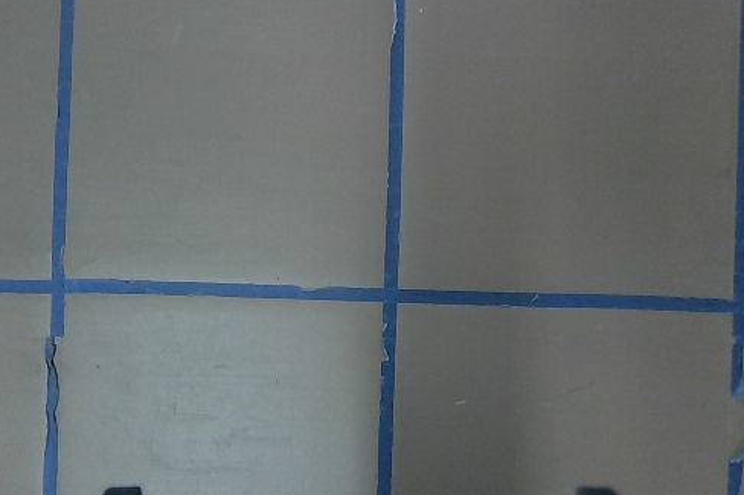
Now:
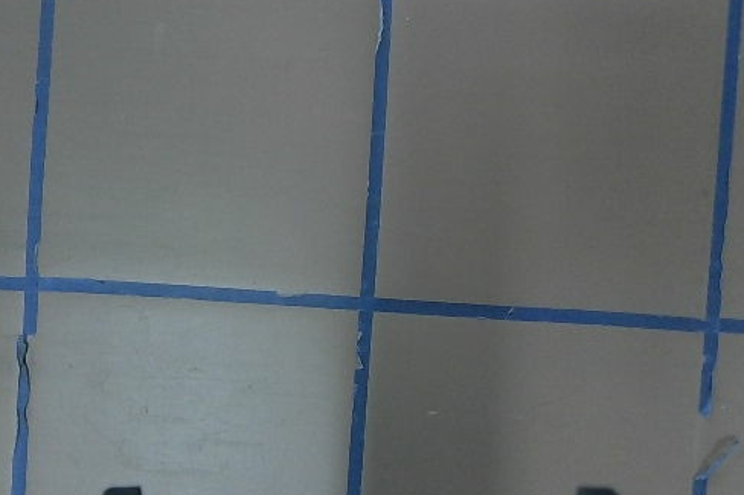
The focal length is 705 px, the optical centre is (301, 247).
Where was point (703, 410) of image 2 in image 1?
[735, 392]
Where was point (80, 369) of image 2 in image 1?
[107, 369]
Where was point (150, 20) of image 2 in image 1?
[167, 23]
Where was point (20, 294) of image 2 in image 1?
[47, 297]
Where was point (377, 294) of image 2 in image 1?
[400, 285]
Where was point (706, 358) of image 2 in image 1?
[736, 339]
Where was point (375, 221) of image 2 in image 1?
[396, 212]
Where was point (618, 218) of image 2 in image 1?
[640, 201]
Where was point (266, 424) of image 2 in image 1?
[293, 419]
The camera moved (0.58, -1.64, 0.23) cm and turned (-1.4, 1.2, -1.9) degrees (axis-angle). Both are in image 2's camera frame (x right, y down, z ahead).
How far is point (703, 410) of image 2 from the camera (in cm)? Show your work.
Same point in image 1: (735, 392)
Lens distortion: small
Without the rotation = (735, 392) rotated by (1.4, -1.2, 1.9) degrees = (708, 386)
Shift in y = 386 - 410 = -24 px
Pixels from centre = 386 - 247 = 139 px
Depth = (focal length * move down - pixels from centre * move ahead) / shift = (705 * (-1.64) - 139 * 0.23) / (-24) = (-1156.2 - 31.97) / (-24) = -1188.17 / (-24) = 49.5 cm
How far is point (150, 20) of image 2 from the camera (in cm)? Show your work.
Same point in image 1: (167, 23)
Lens distortion: small
Without the rotation = (167, 23) rotated by (1.4, -1.2, 1.9) degrees = (158, -2)
Shift in y = -2 - 20 = -22 px
Pixels from centre = -2 - 247 = -249 px
Depth = (focal length * move down - pixels from centre * move ahead) / shift = (705 * (-1.64) - (-249) * 0.23) / (-22) = (-1156.2 - (-57.27)) / (-22) = -1098.93 / (-22) = 50.0 cm
